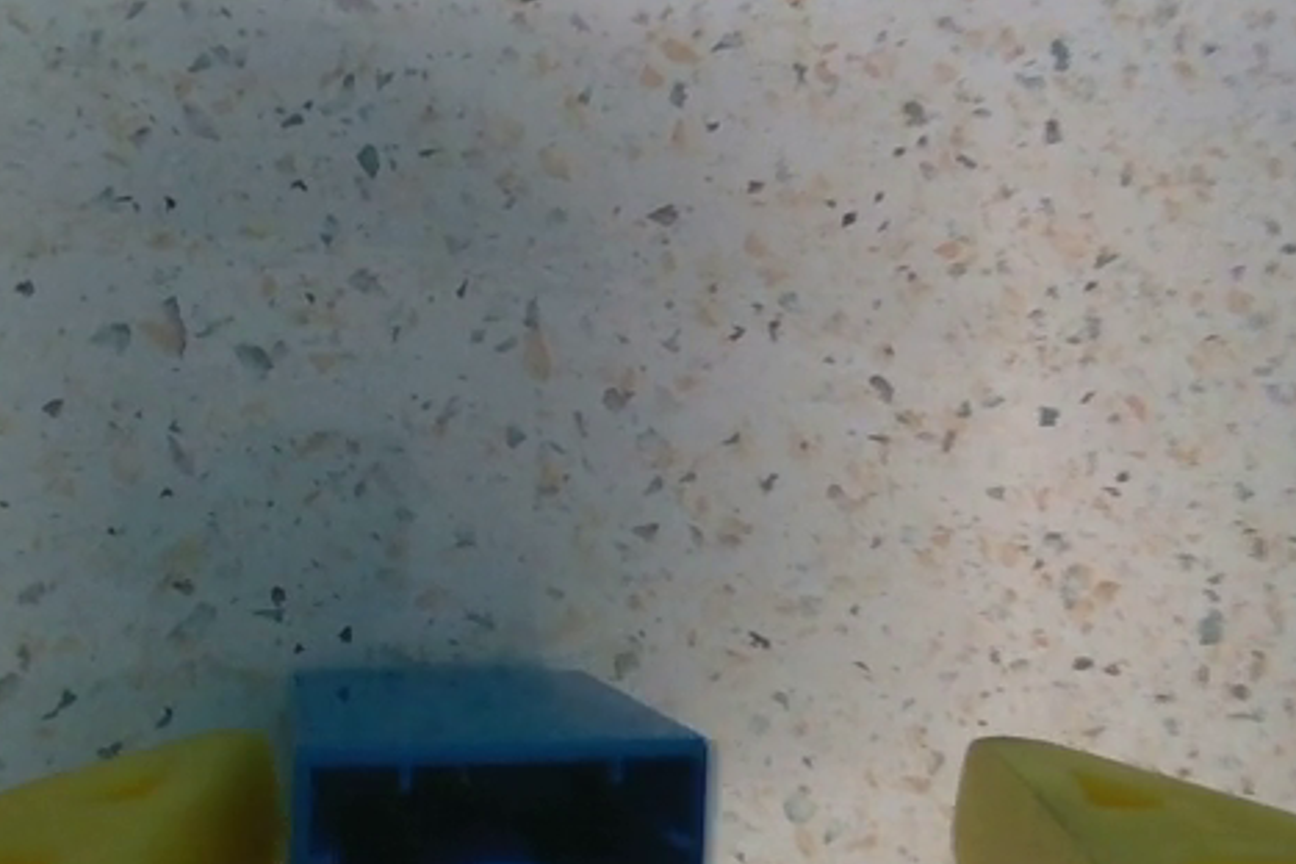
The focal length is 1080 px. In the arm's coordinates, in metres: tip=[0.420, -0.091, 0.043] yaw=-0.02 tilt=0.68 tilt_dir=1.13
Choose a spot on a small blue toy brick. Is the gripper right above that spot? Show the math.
Small blue toy brick: at (499, 823)
Where the gripper would land: (615, 790)
Offset right in the picture ~ -0.011 m
Offset up in the picture ~ -0.001 m
Picture right, in the arm's axes = (cos(yaw), sin(yaw)) = (cos(-0.02), sin(-0.02)) = (1.000, -0.020)
Picture up, in the arm's axes = (-sin(yaw), cos(yaw)) = (0.020, 1.000)
Move = offset right * picture right + offset up * picture up = -0.011 * (1.000, -0.020) + (-0.001) * (0.020, 1.000) = (-0.011, -0.001) m
Target = tip + move = (0.420, -0.091) + (-0.011, -0.001) = (0.409, -0.092) m
Distance to move = sqrt((-0.011)**2 + (-0.001)**2) = 0.011 m
Lined up (within 0.02 m)? 0.011 < 0.02, so yes
